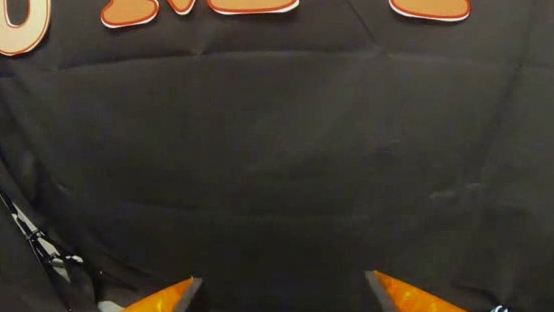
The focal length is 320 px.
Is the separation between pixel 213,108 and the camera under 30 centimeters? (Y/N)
N
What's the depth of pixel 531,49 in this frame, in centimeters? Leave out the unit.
49.1
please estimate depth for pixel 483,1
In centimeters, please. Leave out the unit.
45.9
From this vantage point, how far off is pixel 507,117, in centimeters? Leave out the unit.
57.1
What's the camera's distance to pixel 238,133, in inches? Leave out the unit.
24.1
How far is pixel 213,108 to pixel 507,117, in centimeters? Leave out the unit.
62.7
